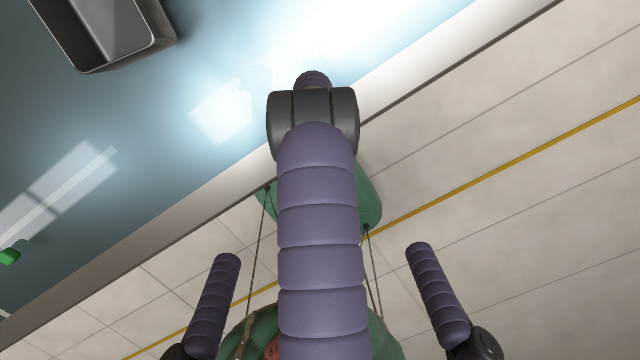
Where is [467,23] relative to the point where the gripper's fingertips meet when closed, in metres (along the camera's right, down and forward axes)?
(0.182, -0.209, 0.217)

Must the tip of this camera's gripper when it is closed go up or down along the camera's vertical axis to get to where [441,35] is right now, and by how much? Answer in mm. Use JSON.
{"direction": "up", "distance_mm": 197}

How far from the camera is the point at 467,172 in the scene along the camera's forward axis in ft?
4.415

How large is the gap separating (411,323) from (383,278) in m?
0.456

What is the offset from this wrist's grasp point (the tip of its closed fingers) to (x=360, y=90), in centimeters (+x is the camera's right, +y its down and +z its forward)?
(5.5, -13.8, 25.4)

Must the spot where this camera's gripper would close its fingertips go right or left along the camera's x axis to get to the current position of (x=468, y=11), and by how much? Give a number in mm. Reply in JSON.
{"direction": "right", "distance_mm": 181}

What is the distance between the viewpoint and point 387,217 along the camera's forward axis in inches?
57.64

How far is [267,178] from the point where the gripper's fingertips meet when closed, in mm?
327

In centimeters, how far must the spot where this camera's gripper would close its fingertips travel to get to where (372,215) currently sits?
112.1

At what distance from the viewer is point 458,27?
35.1 centimetres

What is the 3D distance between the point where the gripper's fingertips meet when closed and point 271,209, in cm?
110.3

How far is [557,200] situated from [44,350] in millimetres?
3362

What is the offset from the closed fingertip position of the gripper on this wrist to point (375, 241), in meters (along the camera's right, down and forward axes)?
(0.302, 0.319, 1.403)

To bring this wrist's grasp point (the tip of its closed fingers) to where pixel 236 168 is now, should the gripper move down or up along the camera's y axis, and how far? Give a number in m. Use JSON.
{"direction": "up", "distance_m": 0.033}

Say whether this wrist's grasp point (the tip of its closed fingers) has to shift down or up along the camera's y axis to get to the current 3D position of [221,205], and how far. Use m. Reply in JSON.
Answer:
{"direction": "down", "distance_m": 0.027}

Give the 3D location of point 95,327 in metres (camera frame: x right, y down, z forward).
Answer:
(-1.488, 0.977, 1.870)

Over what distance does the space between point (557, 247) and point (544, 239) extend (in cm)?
10.6

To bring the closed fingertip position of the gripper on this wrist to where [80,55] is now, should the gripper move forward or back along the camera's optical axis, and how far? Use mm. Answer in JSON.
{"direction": "forward", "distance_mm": 180}

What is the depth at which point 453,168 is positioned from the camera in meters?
1.337

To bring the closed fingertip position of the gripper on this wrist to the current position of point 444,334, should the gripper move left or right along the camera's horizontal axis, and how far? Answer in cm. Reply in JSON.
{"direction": "right", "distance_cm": 4.7}
